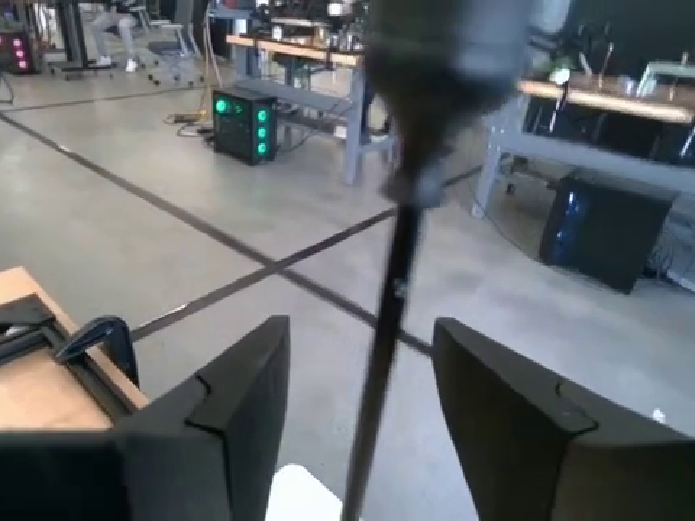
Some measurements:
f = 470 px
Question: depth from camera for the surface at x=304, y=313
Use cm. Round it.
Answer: 200 cm

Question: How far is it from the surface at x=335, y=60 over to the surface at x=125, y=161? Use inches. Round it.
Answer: 67 in

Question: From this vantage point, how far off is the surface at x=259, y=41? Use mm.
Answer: 3353 mm

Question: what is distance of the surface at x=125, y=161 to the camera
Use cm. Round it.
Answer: 337 cm

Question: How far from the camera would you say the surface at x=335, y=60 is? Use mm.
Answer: 2985 mm

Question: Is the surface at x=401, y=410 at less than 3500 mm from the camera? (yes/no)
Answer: yes

